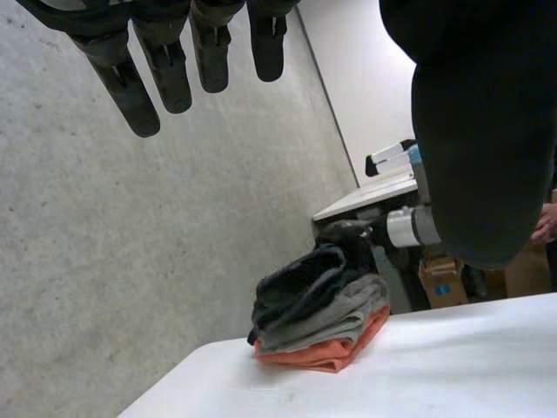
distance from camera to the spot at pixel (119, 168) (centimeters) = 85
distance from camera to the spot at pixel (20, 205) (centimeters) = 63
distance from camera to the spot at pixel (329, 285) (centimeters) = 56
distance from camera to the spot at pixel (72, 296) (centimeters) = 67
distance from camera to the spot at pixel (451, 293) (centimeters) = 168
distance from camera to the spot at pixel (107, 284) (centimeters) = 74
